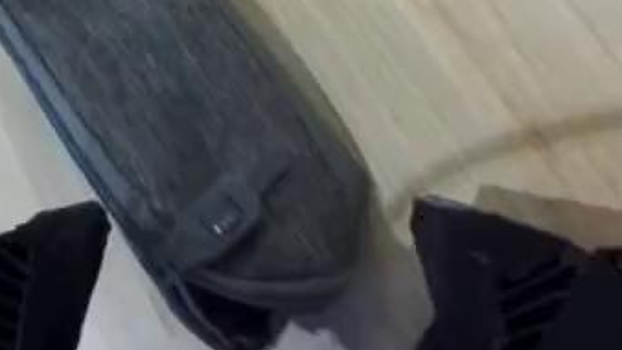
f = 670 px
How far apart are the surface at (328, 242) and the surface at (396, 236) in real space, point to point in metres? Tell me briefly.
Answer:
0.040 m
Say the depth of the surface at (396, 236). I need it in metres. Tell me briefly.
Answer:
That's 0.259 m.
Tell me the distance between the camera and the surface at (501, 151). I need it in metres. Tell me briefly.
Answer:
The camera is 0.237 m from the surface at (501, 151).
